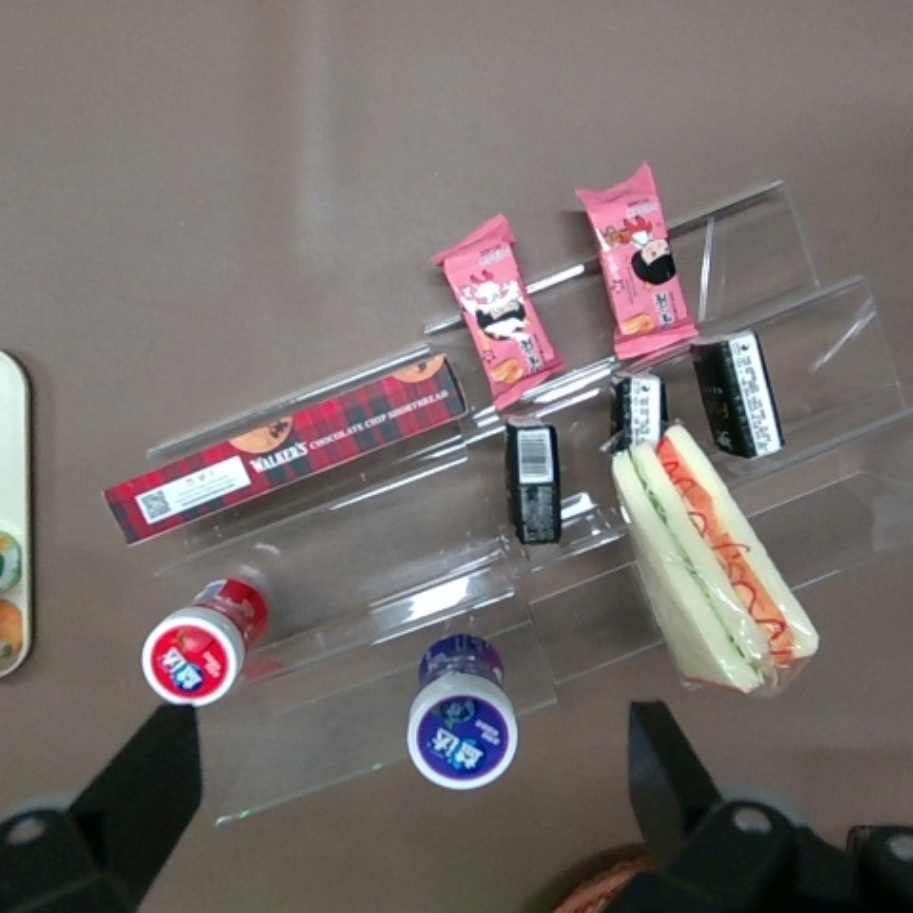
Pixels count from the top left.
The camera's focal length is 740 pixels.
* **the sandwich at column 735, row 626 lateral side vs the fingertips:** Right.
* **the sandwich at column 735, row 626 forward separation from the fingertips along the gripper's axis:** 0.186 m.
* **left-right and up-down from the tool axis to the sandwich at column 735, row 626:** Right 0.136 m / down 0.051 m.
